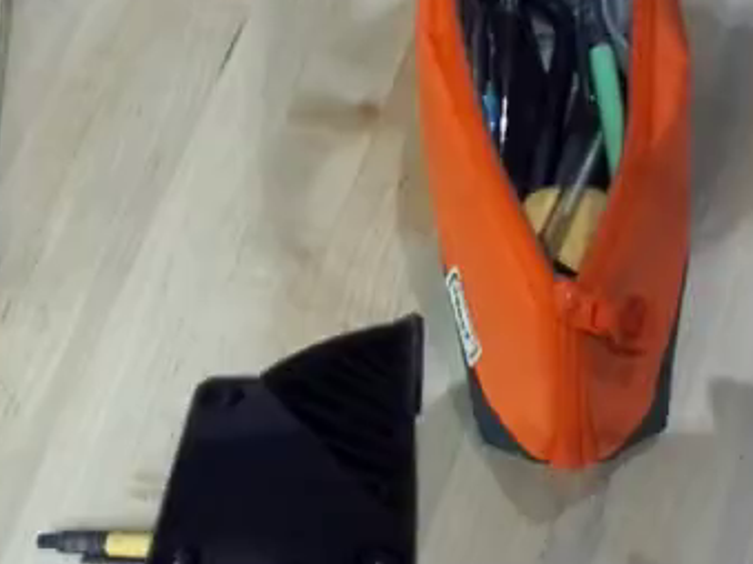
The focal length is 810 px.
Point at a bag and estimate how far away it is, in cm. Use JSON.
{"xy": [565, 323], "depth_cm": 26.0}
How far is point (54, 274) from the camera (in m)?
0.406
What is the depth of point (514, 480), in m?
0.344
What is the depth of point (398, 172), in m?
0.389
